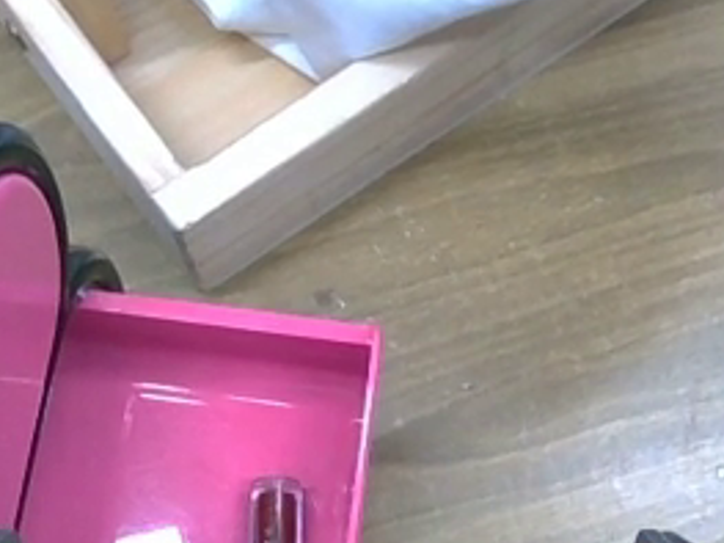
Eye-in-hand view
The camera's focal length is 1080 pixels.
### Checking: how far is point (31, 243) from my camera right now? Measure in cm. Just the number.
22.5

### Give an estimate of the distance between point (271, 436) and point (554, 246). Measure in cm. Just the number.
14.7

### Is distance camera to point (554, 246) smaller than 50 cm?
yes

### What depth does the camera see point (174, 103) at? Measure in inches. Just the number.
16.0

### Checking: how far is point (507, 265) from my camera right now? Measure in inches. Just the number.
15.1

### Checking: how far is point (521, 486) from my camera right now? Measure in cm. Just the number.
35.1

